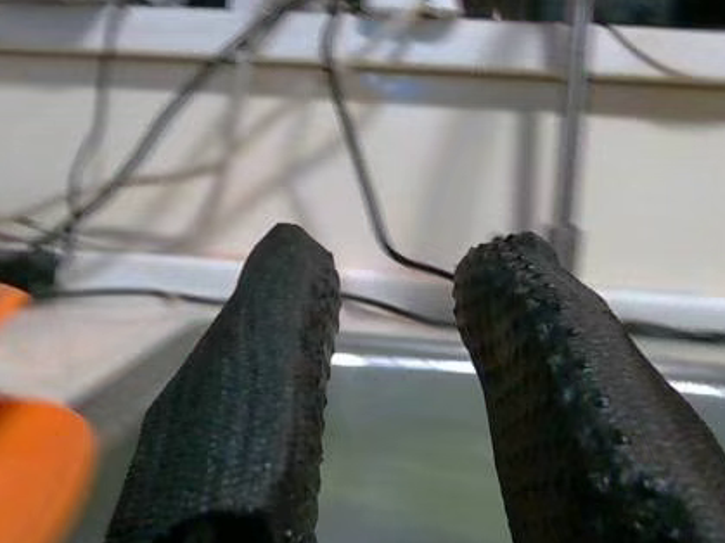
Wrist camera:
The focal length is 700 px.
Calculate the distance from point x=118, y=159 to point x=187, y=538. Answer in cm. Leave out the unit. 56.8
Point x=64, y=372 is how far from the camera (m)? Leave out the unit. 0.412
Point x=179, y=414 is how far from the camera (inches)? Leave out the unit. 2.6
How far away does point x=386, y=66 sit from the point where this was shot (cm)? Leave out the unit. 53.2
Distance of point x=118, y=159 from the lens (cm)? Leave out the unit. 57.9
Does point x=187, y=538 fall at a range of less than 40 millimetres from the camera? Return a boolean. false
